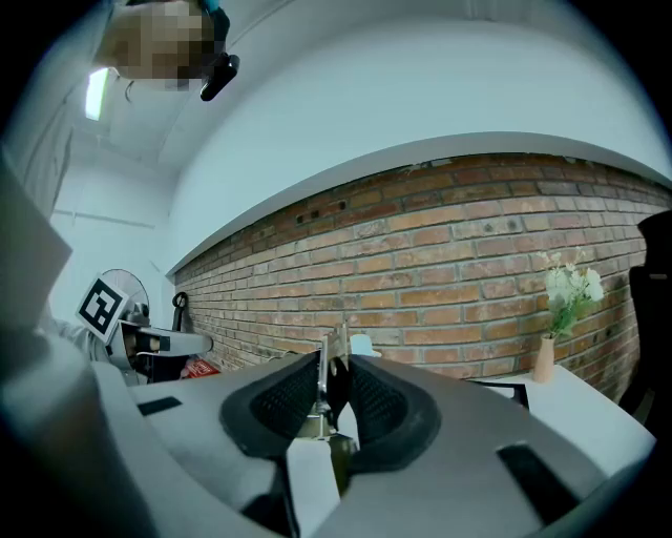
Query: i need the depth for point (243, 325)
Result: Close to 0.771 metres.
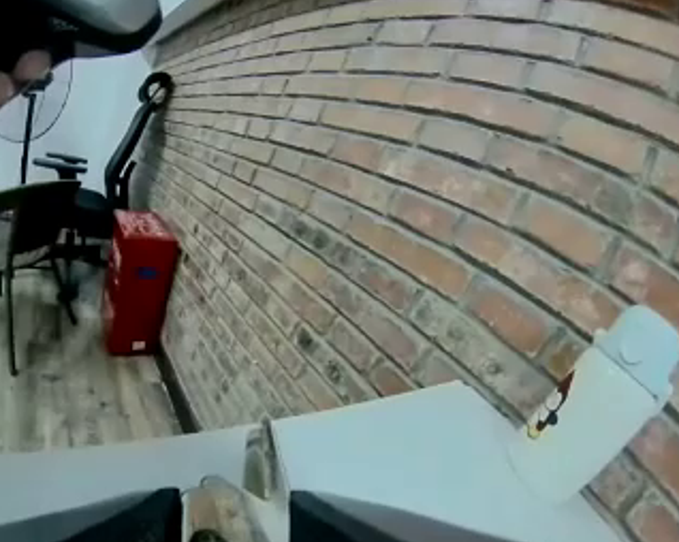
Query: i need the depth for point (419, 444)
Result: Close to 0.244 metres.
